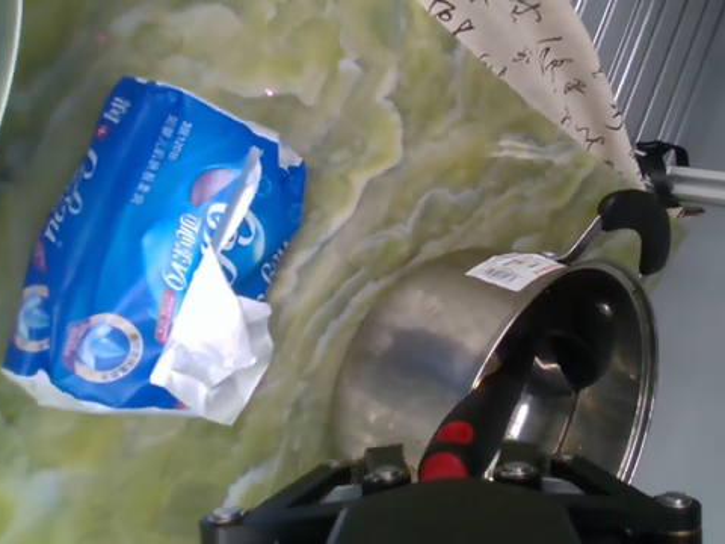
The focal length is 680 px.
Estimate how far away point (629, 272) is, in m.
0.460
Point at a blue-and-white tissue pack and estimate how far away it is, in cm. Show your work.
Location: (144, 339)
Edges: (125, 411), (202, 102)
Span in pixels = sqrt((202 - 125)^2 + (411 - 102)^2) = 318 px
Actual span: about 14.1 cm
Depth = focal length * actual span / span in pixels = 680 * 14.1 / 318 = 30.2 cm
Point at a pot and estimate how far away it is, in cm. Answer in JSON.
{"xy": [476, 295], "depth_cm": 39.4}
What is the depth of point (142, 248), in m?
0.302
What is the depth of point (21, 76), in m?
0.284
